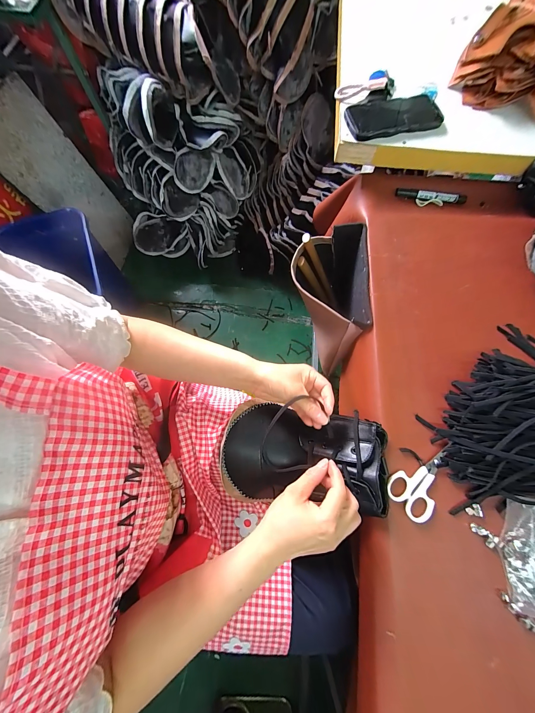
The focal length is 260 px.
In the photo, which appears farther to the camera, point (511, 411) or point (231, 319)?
point (231, 319)

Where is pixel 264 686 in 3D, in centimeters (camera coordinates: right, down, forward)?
(-0.8, 101.1, 79.9)

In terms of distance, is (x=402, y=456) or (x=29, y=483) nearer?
(x=29, y=483)

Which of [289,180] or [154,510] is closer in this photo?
[154,510]

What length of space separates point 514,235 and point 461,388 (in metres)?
0.327

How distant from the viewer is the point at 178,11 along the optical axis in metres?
0.719

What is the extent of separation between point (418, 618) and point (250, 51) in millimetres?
1307

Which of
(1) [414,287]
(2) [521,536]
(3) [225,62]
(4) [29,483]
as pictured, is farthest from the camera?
(3) [225,62]

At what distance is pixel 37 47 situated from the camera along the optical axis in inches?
31.94

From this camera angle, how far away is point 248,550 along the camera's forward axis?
0.925ft

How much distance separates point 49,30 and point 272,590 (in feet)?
4.991

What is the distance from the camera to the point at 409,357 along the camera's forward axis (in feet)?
1.354

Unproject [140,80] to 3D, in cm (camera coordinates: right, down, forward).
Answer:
(-37.9, -82.3, 77.8)

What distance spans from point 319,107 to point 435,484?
1.115m

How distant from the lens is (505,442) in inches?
13.37

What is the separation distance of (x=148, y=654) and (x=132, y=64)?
4.359 feet

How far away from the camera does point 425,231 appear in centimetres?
48.1

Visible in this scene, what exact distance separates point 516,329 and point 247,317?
3.039 ft

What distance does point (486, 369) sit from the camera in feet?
1.218

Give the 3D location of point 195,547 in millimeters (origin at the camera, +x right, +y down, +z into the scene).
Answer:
(-102, 273, 373)

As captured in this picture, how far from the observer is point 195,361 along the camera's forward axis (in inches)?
14.28

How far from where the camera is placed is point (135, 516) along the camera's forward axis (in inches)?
9.68

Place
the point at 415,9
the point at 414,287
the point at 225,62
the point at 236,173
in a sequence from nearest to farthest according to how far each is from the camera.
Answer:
the point at 414,287 → the point at 415,9 → the point at 225,62 → the point at 236,173
